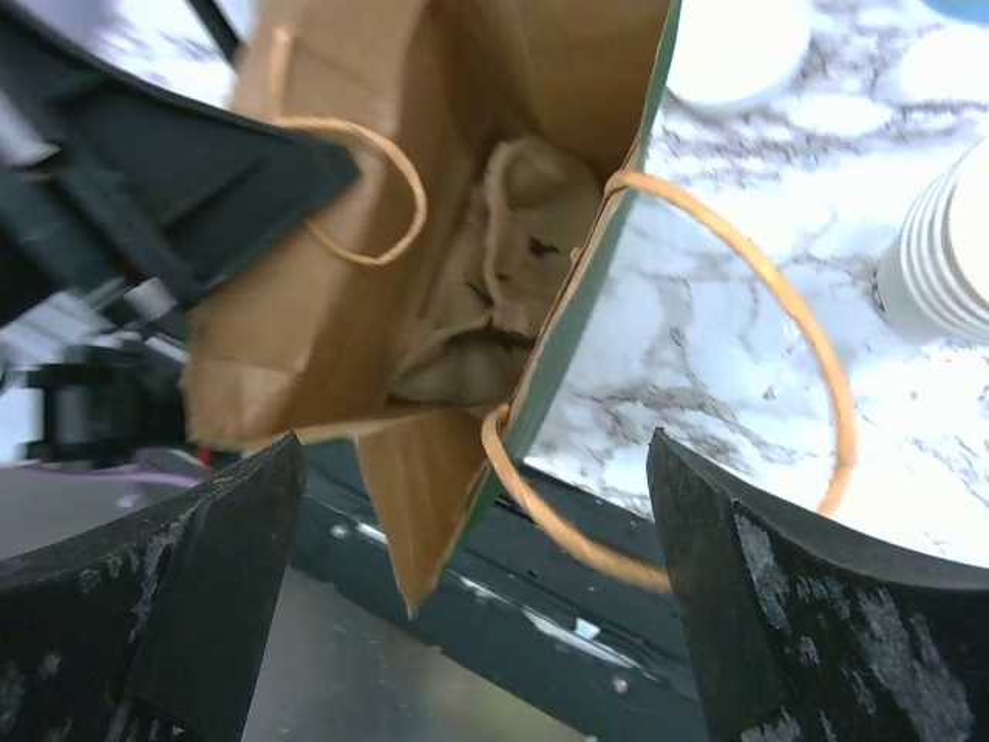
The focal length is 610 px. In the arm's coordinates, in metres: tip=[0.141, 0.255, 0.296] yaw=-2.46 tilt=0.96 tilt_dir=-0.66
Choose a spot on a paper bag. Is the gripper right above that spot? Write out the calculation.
Paper bag: pixel (294, 347)
Going straight down, the gripper lands at: (623, 422)
Gap right in the picture ≈ -0.088 m
Gap up in the picture ≈ 0.035 m
Picture right, in the arm's axes = (cos(yaw), sin(yaw)) = (cos(-2.46), sin(-2.46)) = (-0.777, -0.630)
Picture up, in the arm's axes = (-sin(yaw), cos(yaw)) = (0.630, -0.777)
Move = gap right × picture right + gap up × picture up = -0.088 × (-0.777, -0.630) + 0.035 × (0.630, -0.777) = (0.090, 0.028) m
Goal = tip + move = (0.141, 0.255) + (0.090, 0.028) = (0.231, 0.283) m
Distance to move = √(0.090² + 0.028²) = 0.094 m
Lined up (within 0.02 m)? 0.094 ≥ 0.02, so no
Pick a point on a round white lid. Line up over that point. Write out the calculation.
Round white lid: pixel (960, 238)
Going straight down, the gripper lands at: (623, 422)
Gap right in the picture ≈ 0.143 m
Gap up in the picture ≈ 0.070 m
Picture right, in the arm's axes = (cos(yaw), sin(yaw)) = (cos(-2.46), sin(-2.46)) = (-0.777, -0.630)
Picture up, in the arm's axes = (-sin(yaw), cos(yaw)) = (0.630, -0.777)
Move = gap right × picture right + gap up × picture up = 0.143 × (-0.777, -0.630) + 0.070 × (0.630, -0.777) = (-0.067, -0.144) m
Goal = tip + move = (0.141, 0.255) + (-0.067, -0.144) = (0.074, 0.111) m
Distance to move = √((-0.067)² + (-0.144)²) = 0.159 m
Already lined up (within 0.02 m)? 0.159 ≥ 0.02, so no
